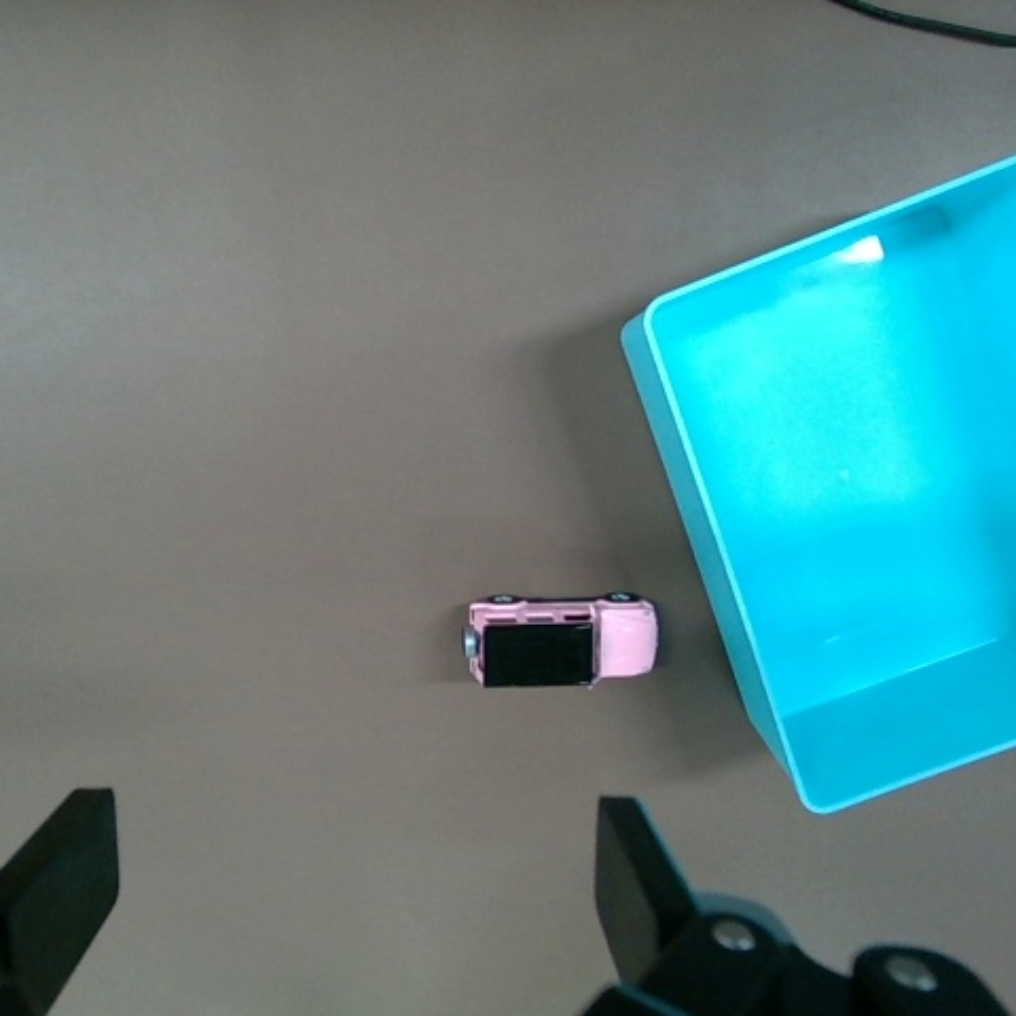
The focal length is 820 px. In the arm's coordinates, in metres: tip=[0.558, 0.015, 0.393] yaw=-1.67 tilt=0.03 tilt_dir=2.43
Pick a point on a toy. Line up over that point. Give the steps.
Toy: pixel (564, 644)
Spot straight below the gripper: (407, 515)
Error right in the picture: about 0.099 m
Error up in the picture: about -0.079 m
Picture right, in the arm's axes = (cos(yaw), sin(yaw)) = (cos(-1.67), sin(-1.67)) = (-0.099, -0.995)
Picture up, in the arm's axes = (-sin(yaw), cos(yaw)) = (0.995, -0.099)
Move = error right * picture right + error up * picture up = 0.099 * (-0.099, -0.995) + (-0.079) * (0.995, -0.099) = (-0.088, -0.091) m
Goal = tip + move = (0.558, 0.015) + (-0.088, -0.091) = (0.470, -0.076) m
Distance to move = sqrt((-0.088)^2 + (-0.091)^2) = 0.127 m
Lined up to begin with (within 0.02 m)? 0.127 >= 0.02, so no
